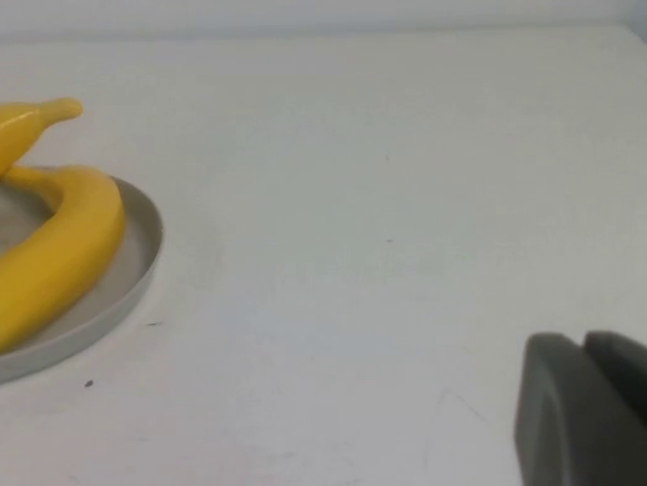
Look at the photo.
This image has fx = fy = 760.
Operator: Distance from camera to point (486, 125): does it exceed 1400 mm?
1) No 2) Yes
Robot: 1
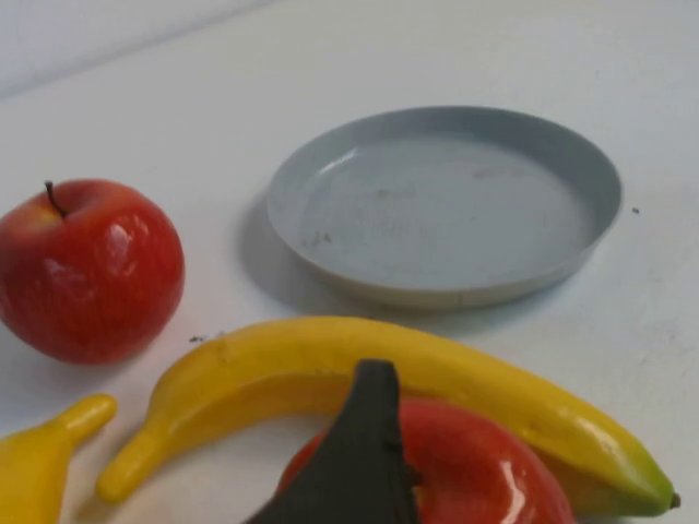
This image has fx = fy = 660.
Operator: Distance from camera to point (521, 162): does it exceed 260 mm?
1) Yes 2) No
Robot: 1
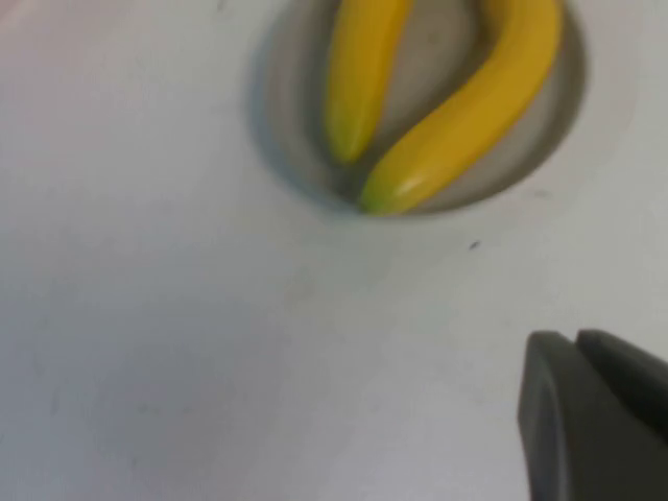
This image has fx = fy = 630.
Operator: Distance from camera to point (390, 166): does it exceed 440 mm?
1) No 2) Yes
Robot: 1
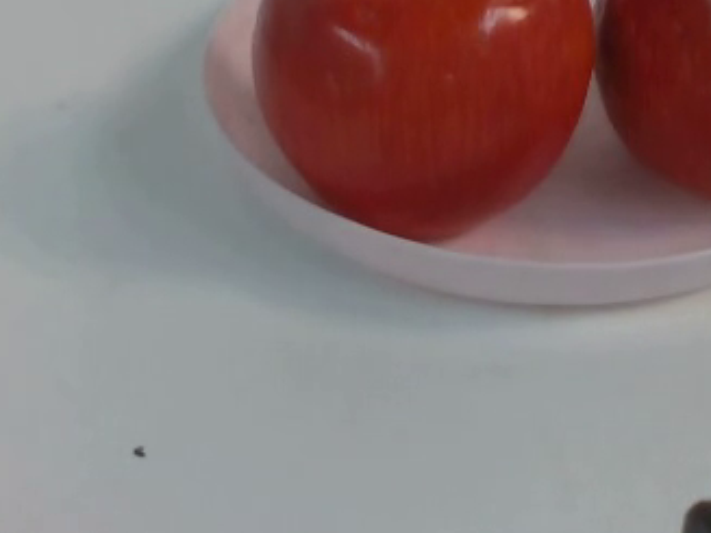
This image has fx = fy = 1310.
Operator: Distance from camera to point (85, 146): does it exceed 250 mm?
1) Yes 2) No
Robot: 1
